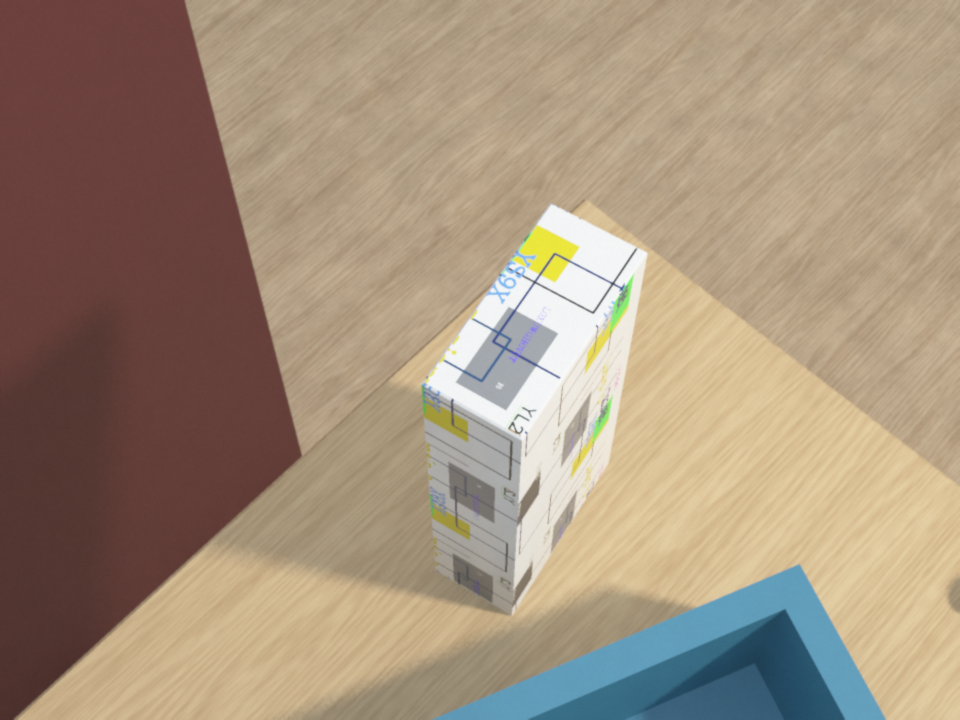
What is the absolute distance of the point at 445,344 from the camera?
70.7 cm

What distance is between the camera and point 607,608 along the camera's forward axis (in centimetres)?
64.7

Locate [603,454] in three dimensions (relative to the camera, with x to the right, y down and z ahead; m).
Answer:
(0.054, 0.041, 0.652)

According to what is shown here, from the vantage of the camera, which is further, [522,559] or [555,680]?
[522,559]

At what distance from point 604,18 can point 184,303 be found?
903 mm

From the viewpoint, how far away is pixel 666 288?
28.39 inches

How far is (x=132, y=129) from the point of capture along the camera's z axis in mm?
1028

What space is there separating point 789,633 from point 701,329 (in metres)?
0.181

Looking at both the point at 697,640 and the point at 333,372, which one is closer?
the point at 697,640

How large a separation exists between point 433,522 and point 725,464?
151mm

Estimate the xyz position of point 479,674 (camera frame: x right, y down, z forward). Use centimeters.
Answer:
(0.0, 13.3, 63.3)

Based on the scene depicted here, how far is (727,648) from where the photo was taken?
58.6cm

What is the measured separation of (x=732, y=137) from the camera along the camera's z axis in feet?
6.066

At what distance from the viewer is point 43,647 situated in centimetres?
144.2

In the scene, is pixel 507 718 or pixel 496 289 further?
pixel 507 718

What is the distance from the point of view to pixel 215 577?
653 millimetres

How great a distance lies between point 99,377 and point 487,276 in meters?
0.646
